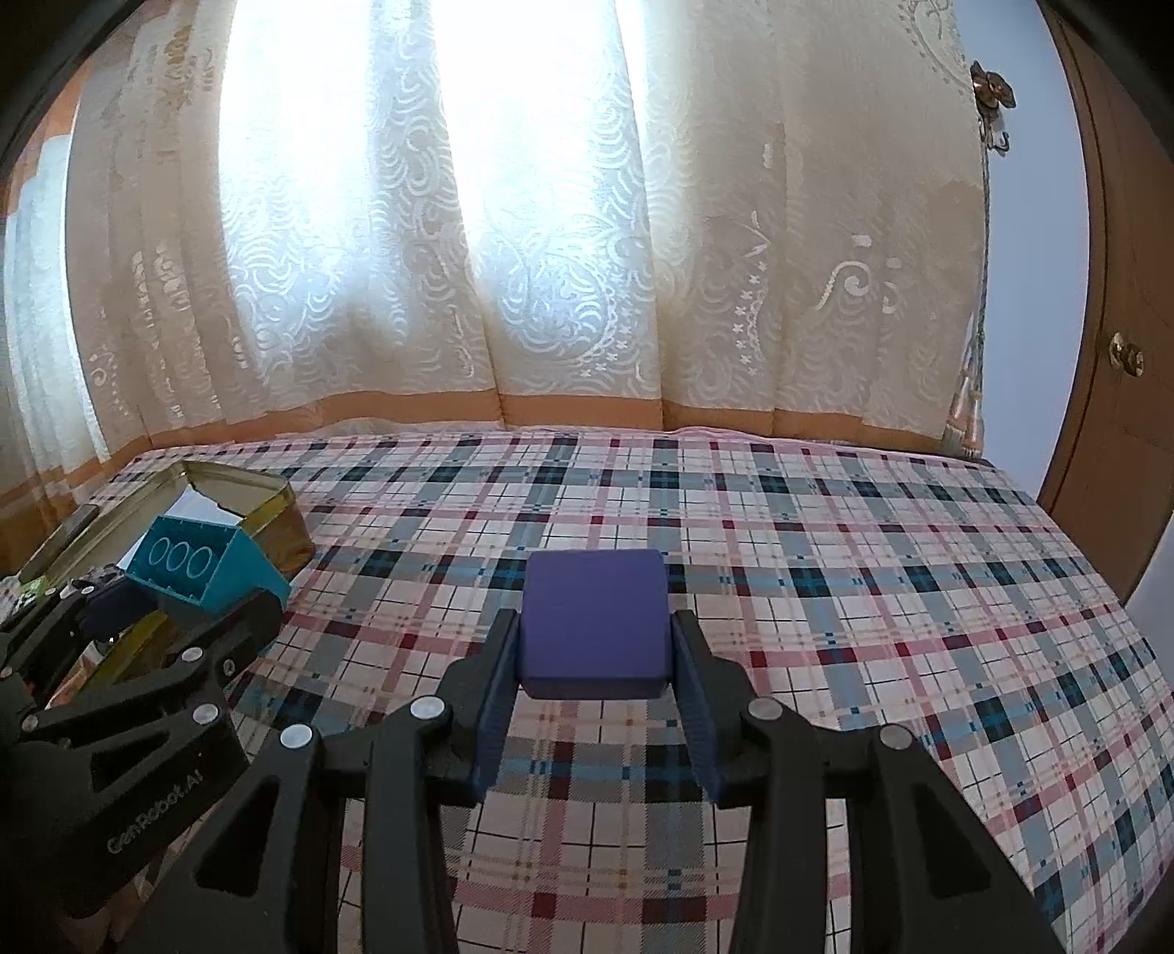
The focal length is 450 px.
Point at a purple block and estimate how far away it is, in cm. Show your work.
Location: (593, 607)
Edges: (521, 625), (669, 624)
Size in pixels = √((669 − 521)² + (625 − 624)²) = 148 px
Actual size ≈ 3.8 cm
Distance from the camera = focal length × actual size ÷ size in pixels = 450 × 3.8 ÷ 148 = 11.6 cm
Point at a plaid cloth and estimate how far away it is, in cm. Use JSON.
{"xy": [874, 588], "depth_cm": 22.2}
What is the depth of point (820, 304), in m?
0.311
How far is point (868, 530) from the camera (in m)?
0.268
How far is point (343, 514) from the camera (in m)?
0.293
